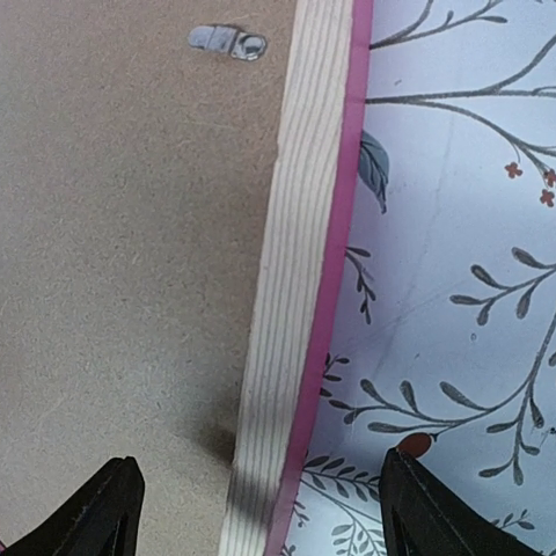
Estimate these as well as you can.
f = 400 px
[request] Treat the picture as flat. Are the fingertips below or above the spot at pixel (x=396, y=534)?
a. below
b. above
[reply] b. above
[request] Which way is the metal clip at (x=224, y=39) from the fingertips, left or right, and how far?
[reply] left: 0.010 m
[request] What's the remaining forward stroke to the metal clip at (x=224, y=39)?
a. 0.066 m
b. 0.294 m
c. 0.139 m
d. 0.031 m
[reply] a. 0.066 m
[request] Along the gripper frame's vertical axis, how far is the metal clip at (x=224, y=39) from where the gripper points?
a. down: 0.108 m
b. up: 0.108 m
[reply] b. up: 0.108 m
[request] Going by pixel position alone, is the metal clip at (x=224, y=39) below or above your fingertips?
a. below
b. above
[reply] b. above
